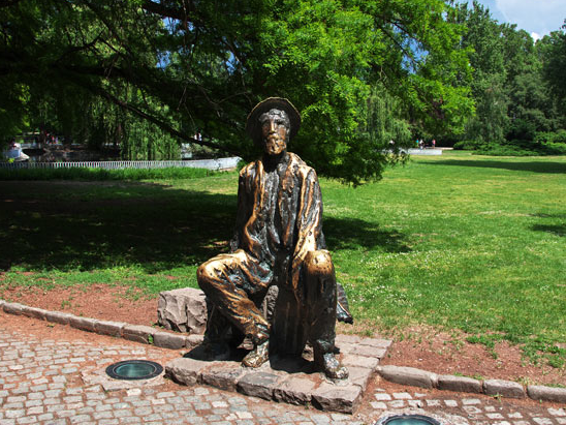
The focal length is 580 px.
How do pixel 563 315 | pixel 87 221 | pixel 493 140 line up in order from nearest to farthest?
pixel 563 315
pixel 87 221
pixel 493 140

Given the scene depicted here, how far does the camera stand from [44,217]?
15.9 meters

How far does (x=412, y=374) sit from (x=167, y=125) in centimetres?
938

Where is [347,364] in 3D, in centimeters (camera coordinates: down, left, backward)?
(155, -66, -597)

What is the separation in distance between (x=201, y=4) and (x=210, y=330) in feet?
21.1

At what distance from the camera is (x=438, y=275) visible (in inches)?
403

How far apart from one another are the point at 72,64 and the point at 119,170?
60.6 feet

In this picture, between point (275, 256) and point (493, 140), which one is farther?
point (493, 140)

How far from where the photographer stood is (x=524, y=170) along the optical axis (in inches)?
1587

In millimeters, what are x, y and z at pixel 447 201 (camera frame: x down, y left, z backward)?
(-432, -6239, -22035)

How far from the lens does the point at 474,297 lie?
8.84 m

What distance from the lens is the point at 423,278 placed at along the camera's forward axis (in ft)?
32.8

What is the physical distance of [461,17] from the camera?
63241mm

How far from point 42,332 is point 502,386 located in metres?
5.29

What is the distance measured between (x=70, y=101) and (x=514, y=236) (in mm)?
12041

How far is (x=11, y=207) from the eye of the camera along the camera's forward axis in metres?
17.5

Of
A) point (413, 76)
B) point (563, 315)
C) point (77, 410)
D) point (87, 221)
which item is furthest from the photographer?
point (87, 221)

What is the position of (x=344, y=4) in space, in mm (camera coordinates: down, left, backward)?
(-4216, -1249, -11793)

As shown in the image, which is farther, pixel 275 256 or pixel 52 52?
pixel 52 52

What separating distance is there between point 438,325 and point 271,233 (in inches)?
116

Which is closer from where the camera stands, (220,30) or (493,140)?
(220,30)

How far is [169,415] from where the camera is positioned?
510cm

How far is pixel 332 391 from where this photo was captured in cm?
528
